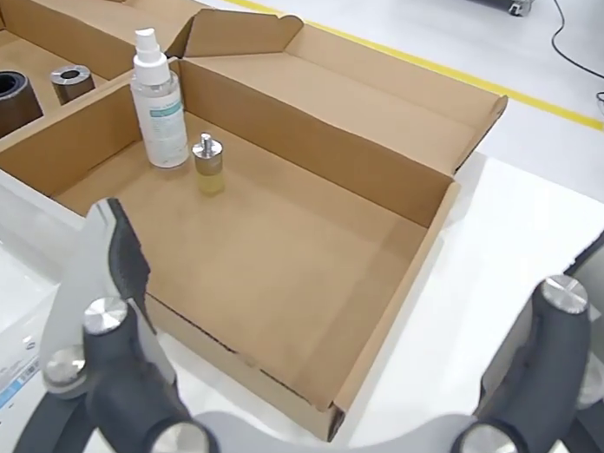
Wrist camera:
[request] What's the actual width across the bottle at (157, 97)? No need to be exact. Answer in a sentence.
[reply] The real width of the bottle at (157, 97) is roughly 4 cm.
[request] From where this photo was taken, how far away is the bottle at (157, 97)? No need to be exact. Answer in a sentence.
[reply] From the viewpoint of this photo, the bottle at (157, 97) is 36 cm away.
